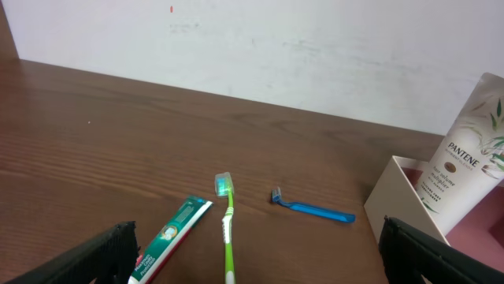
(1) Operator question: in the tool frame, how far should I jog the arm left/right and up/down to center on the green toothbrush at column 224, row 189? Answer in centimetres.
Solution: To line the gripper up with the green toothbrush at column 224, row 189 in its own frame, it should move 3.7 cm to the left and 12.6 cm down.
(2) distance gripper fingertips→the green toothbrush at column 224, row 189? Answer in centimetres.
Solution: Measured from the fingertips, the green toothbrush at column 224, row 189 is 23.7 cm away.
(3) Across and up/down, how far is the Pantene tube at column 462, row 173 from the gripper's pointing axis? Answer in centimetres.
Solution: Aligning the claw with the Pantene tube at column 462, row 173 in gripper coordinates takes 18.8 cm to the right and 5.3 cm down.
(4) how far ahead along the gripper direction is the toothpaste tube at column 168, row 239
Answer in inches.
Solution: The fingertips would come level with the toothpaste tube at column 168, row 239 after a forward move of 4.4 in.
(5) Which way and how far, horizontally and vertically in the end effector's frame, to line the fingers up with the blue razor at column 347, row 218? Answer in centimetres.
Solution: Aligning the claw with the blue razor at column 347, row 218 in the gripper frame takes 12.1 cm to the right and 16.0 cm down.
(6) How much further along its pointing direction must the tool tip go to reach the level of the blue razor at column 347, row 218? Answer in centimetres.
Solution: Moving straight along its axis, the tool tip reaches the level of the blue razor at column 347, row 218 after 18.2 cm.
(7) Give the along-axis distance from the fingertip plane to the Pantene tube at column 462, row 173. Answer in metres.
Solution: Only counting the approach direction, the Pantene tube at column 462, row 173 is forward of the fingertip plane by 0.121 m.
